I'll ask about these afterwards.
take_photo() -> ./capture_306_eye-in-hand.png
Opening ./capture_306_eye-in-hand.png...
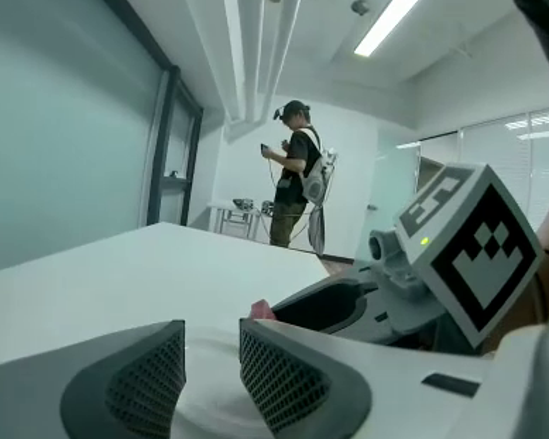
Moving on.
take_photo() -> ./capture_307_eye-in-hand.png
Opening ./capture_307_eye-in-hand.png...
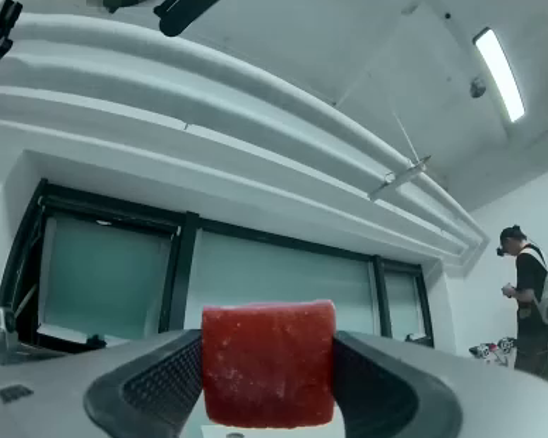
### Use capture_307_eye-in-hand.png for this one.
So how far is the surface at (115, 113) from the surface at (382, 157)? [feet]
4.5

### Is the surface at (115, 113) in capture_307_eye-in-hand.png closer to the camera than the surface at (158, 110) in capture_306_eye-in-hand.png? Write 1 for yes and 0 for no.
1

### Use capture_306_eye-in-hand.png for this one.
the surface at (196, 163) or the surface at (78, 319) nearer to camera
surface at (78, 319)

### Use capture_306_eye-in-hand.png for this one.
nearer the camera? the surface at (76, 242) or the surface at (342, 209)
surface at (76, 242)

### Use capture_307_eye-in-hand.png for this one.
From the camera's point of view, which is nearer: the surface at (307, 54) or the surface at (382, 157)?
surface at (382, 157)

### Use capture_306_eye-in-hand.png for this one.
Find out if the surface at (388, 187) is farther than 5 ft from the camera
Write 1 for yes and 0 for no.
1

